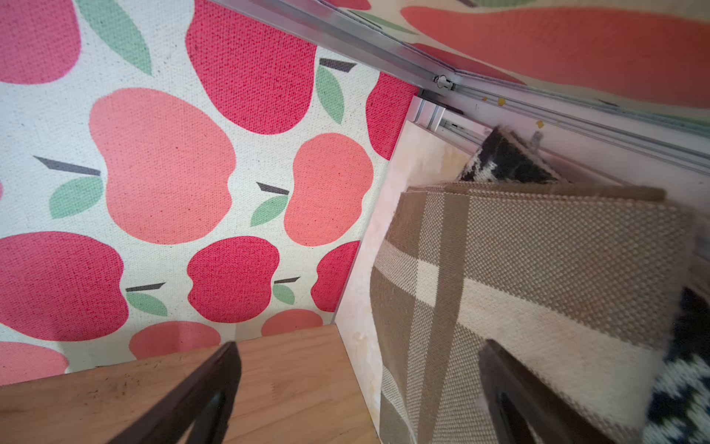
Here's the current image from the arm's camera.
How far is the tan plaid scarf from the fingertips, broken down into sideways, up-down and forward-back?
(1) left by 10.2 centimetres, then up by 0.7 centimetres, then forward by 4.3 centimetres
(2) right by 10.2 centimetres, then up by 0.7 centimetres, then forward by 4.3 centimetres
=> 2
